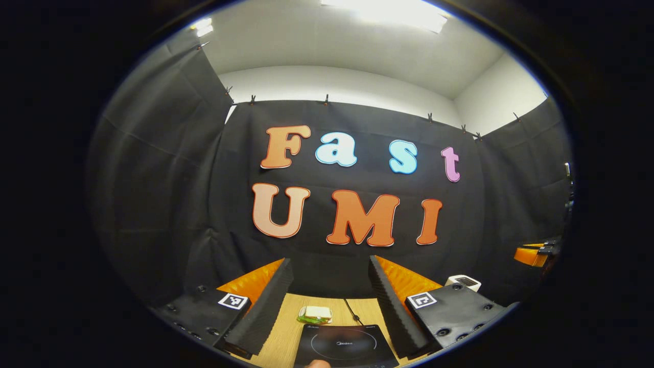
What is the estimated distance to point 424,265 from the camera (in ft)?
2.357

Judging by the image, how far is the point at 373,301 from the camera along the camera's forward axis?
634 millimetres

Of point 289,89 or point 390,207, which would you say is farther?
point 289,89

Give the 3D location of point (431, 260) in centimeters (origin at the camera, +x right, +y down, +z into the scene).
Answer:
(62.2, 50.5, 72.1)

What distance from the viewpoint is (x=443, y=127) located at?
860 mm

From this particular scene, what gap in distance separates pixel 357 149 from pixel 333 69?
180.2 centimetres

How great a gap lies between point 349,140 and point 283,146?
35.6cm

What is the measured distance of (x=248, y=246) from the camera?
2.432ft

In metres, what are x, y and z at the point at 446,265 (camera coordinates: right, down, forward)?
(0.768, 0.576, 0.712)

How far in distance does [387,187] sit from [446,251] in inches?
24.70

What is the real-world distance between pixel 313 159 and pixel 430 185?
26.41 inches

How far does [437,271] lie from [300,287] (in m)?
0.832

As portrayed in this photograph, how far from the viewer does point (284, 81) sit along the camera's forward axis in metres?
1.632

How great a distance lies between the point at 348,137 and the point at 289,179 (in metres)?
0.401

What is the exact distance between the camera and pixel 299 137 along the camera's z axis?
2.773ft

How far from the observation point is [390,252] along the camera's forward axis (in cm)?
73.2

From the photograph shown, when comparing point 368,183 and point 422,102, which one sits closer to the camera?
point 368,183

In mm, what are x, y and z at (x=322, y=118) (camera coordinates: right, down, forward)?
(-24, -446, 877)

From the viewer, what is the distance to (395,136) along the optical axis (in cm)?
84.4

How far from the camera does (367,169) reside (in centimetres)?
80.3
